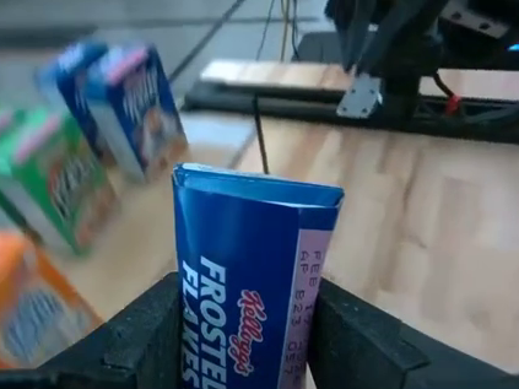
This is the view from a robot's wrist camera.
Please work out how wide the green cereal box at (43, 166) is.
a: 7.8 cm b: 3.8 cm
a

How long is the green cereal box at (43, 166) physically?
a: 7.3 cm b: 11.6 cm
b

